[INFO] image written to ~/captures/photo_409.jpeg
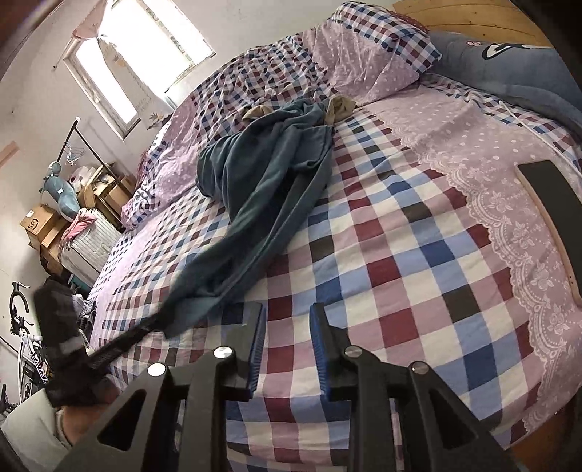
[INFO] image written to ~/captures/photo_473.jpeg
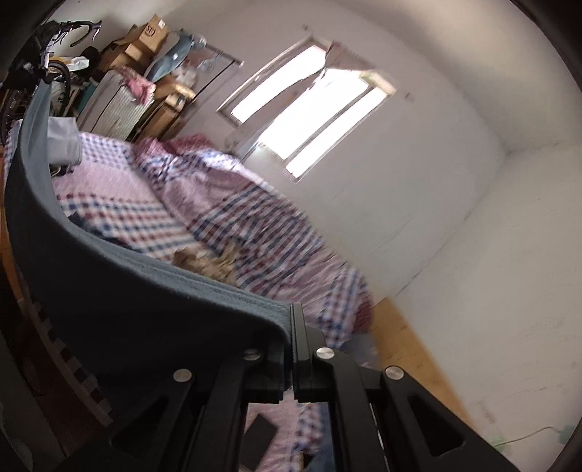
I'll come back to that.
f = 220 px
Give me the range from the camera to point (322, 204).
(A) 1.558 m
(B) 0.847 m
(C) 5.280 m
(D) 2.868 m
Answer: A
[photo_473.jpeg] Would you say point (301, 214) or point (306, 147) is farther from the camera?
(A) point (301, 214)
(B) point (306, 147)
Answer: B
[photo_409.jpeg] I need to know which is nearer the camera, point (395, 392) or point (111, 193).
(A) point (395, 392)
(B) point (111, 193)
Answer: A
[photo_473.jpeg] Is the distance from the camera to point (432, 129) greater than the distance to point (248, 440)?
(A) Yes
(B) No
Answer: A
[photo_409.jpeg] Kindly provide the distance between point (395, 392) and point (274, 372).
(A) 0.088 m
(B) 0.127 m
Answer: B
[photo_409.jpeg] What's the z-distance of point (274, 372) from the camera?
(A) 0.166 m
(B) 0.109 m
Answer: A
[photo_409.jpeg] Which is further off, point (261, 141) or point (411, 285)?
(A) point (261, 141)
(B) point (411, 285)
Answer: A
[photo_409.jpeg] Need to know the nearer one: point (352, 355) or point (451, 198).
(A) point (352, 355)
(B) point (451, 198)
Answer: A
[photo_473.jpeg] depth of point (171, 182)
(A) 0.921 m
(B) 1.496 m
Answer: A
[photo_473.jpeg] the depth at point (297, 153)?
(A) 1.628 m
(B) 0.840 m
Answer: A
